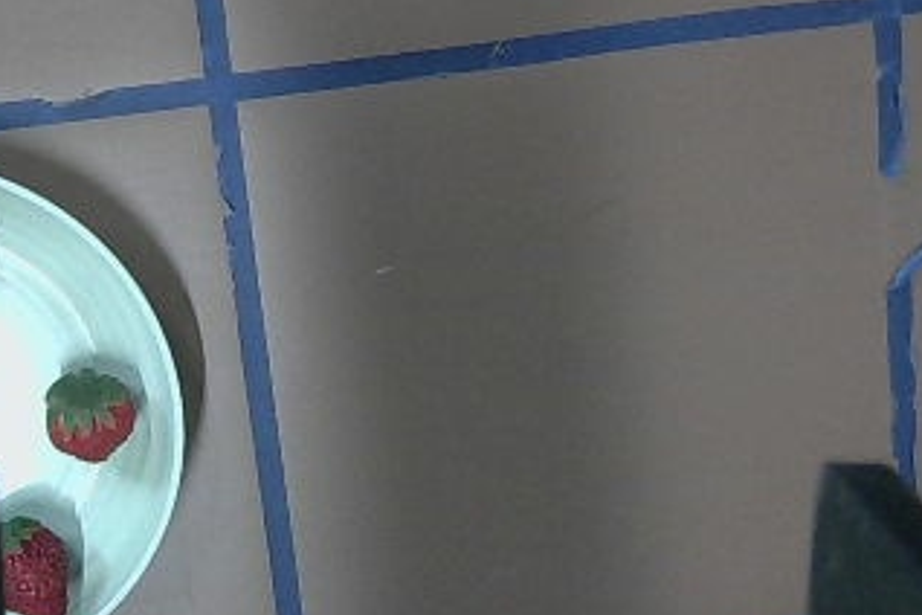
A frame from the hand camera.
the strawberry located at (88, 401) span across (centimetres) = 3.0
